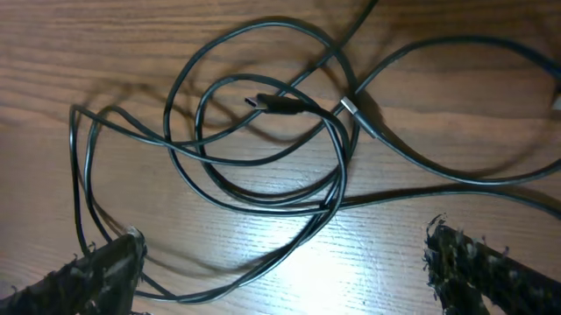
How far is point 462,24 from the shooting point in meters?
0.174

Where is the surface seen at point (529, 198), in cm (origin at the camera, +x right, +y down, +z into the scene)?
(16.1, 2.7, 18.0)

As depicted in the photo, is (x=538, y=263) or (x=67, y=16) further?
(x=67, y=16)

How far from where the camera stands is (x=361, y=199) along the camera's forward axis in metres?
0.209

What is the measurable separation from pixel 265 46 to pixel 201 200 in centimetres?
13.7

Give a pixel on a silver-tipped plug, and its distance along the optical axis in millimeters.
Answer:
(350,108), 184 millimeters

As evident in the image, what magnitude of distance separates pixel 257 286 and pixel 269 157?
0.121 m

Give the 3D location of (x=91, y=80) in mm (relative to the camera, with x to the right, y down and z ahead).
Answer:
(-167, -68, 253)

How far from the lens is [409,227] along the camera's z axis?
0.203 metres

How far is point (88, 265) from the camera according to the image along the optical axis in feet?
0.232

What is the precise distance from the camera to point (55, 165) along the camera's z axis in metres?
0.282

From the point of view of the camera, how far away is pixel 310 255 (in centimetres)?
22.8

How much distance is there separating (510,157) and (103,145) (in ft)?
1.053

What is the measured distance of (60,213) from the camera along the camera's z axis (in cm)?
29.2

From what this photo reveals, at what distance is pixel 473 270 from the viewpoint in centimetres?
7.2

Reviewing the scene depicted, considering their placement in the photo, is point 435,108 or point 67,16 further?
point 67,16

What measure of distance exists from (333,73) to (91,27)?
0.212 metres

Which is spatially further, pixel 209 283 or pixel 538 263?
pixel 209 283
